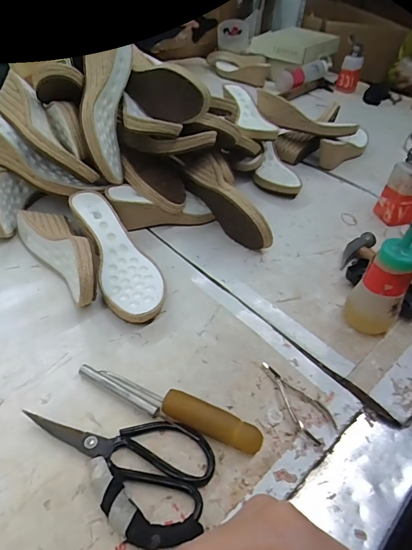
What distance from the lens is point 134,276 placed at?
0.518m

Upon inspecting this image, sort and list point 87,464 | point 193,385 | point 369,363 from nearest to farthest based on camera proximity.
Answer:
point 87,464 < point 193,385 < point 369,363

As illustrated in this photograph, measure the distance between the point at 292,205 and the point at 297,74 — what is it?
27.27 inches

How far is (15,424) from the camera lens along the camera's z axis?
14.78 inches

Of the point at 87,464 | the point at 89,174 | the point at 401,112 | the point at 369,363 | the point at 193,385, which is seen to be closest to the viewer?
the point at 87,464

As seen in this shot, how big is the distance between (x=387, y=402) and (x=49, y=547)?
369 mm

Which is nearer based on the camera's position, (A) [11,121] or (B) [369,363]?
(B) [369,363]

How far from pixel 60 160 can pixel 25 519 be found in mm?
445

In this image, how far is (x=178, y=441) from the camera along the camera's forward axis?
0.374m

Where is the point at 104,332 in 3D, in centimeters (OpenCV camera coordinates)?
(-12.7, 7.2, 46.8)

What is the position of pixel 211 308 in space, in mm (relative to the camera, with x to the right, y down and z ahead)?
(8, 46, 517)

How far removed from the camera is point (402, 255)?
0.428 meters

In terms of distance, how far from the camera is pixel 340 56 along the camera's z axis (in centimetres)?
132.4

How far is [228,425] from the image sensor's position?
1.209 ft

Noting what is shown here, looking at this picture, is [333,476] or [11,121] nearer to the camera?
[333,476]

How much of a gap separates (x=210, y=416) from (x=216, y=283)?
0.223 m

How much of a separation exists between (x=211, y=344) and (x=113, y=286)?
153mm

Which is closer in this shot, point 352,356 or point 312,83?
point 352,356

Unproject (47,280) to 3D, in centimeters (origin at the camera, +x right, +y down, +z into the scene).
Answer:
(-22.3, 0.8, 52.6)

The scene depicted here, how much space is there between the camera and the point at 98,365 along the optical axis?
17.01 inches

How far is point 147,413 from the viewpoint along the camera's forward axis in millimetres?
389

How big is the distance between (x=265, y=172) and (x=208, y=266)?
0.994 ft

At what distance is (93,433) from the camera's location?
1.220 ft
